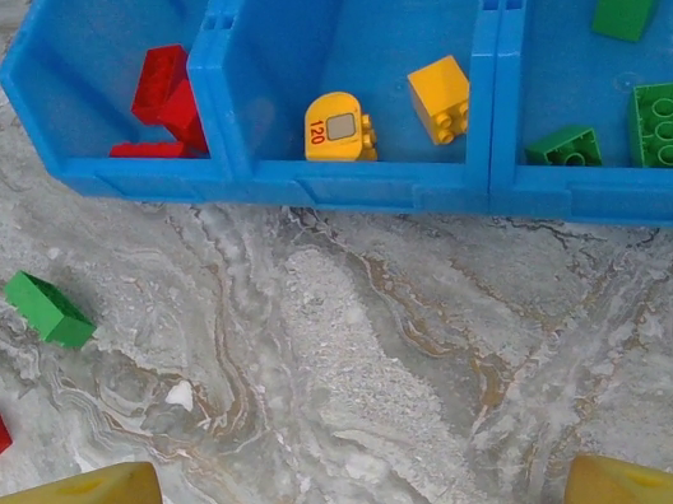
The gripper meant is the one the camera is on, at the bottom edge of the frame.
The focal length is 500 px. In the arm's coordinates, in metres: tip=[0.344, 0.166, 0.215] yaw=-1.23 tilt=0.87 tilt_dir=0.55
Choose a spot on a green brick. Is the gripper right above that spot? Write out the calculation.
Green brick: pixel (574, 145)
Going straight down, the gripper lands at: (453, 498)
Error right in the picture ≈ 0.093 m
Error up in the picture ≈ 0.195 m
Picture right, in the arm's axes = (cos(yaw), sin(yaw)) = (cos(-1.23), sin(-1.23)) = (0.334, -0.942)
Picture up, in the arm's axes = (-sin(yaw), cos(yaw)) = (0.942, 0.334)
Move = error right × picture right + error up × picture up = 0.093 × (0.334, -0.942) + 0.195 × (0.942, 0.334) = (0.215, -0.022) m
New position = tip + move = (0.344, 0.166) + (0.215, -0.022) = (0.559, 0.144) m
Length of the move = √(0.215² + (-0.022)²) = 0.216 m
Lined up (within 0.02 m)? 0.216 ≥ 0.02, so no
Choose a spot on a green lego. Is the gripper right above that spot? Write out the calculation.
Green lego: pixel (46, 308)
Going straight down, the gripper lands at: (453, 498)
Error right in the picture ≈ -0.263 m
Error up in the picture ≈ 0.126 m
Picture right, in the arm's axes = (cos(yaw), sin(yaw)) = (cos(-1.23), sin(-1.23)) = (0.334, -0.942)
Picture up, in the arm's axes = (-sin(yaw), cos(yaw)) = (0.942, 0.334)
Move = error right × picture right + error up × picture up = -0.263 × (0.334, -0.942) + 0.126 × (0.942, 0.334) = (0.031, 0.290) m
New position = tip + move = (0.344, 0.166) + (0.031, 0.290) = (0.375, 0.456) m
Length of the move = √(0.031² + 0.290²) = 0.292 m
Lined up (within 0.02 m)? 0.292 ≥ 0.02, so no
